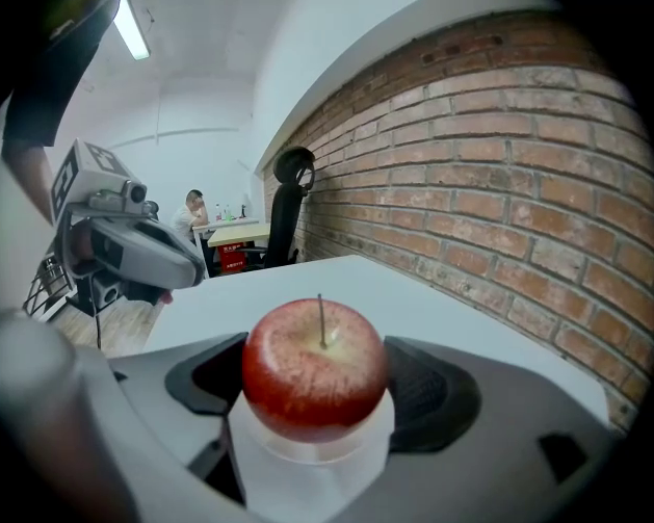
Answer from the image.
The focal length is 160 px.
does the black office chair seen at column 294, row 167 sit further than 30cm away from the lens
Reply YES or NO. YES
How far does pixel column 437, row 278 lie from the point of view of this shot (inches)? around 14.1in
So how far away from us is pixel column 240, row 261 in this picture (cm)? around 182.7cm
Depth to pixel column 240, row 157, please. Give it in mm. around 1829mm
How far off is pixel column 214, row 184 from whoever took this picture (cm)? around 175.8cm
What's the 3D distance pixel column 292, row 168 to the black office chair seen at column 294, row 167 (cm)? around 1.3cm
